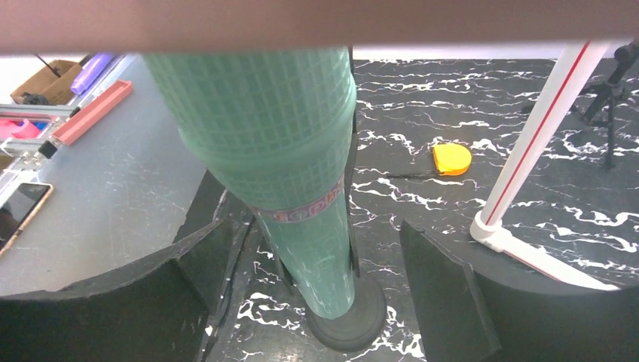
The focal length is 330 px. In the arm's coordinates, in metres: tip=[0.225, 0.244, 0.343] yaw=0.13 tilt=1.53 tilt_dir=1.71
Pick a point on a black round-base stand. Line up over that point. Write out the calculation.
Black round-base stand: at (347, 333)
Where the gripper would land: (342, 357)
Offset right in the picture ~ 0.008 m
Offset up in the picture ~ 0.028 m
Picture right, in the arm's axes = (cos(yaw), sin(yaw)) = (cos(0.13), sin(0.13)) = (0.992, 0.130)
Picture up, in the arm's axes = (-sin(yaw), cos(yaw)) = (-0.130, 0.992)
Move = offset right * picture right + offset up * picture up = 0.008 * (0.992, 0.130) + 0.028 * (-0.130, 0.992) = (0.004, 0.029) m
Target = tip + move = (0.225, 0.244) + (0.004, 0.029) = (0.229, 0.273) m
Distance to move = sqrt(0.004**2 + 0.029**2) = 0.029 m
Lined up before moving (within 0.02 m)? 0.029 >= 0.02, so no
